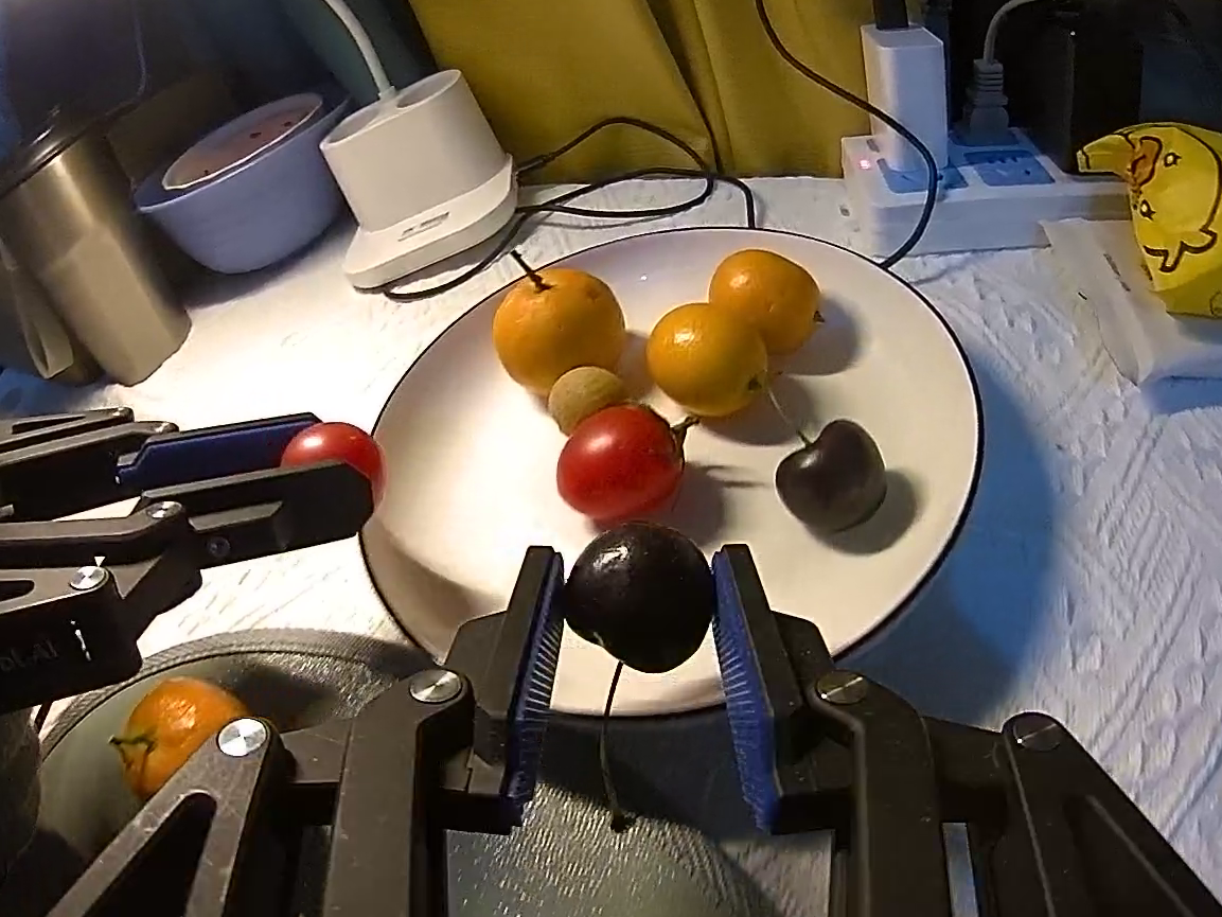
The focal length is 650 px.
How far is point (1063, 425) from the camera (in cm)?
17.1
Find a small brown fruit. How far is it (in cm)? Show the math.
Pixel: (584, 389)
Endpoints: (549, 414), (616, 375)
Span in the image = √((616 − 549)² + (414 − 375)²) = 78 px
True span ≈ 2.4 cm
Distance from the camera = focal length × true span ÷ span in the image = 650 × 2.4 ÷ 78 = 20.0 cm
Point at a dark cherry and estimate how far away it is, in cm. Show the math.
Pixel: (831, 488)
Endpoints: (793, 515), (878, 448)
Span in the image = √((878 − 793)² + (515 − 448)²) = 108 px
True span ≈ 2.7 cm
Distance from the camera = focal length × true span ÷ span in the image = 650 × 2.7 ÷ 108 = 16.3 cm
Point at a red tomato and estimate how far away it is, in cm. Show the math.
Pixel: (620, 461)
Endpoints: (556, 479), (681, 448)
Span in the image = √((681 − 556)² + (479 − 448)²) = 129 px
True span ≈ 3.4 cm
Distance from the camera = focal length × true span ÷ span in the image = 650 × 3.4 ÷ 129 = 17.1 cm
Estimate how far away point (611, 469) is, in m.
0.16
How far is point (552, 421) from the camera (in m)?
0.21
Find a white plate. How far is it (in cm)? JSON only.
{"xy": [920, 375], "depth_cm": 17.5}
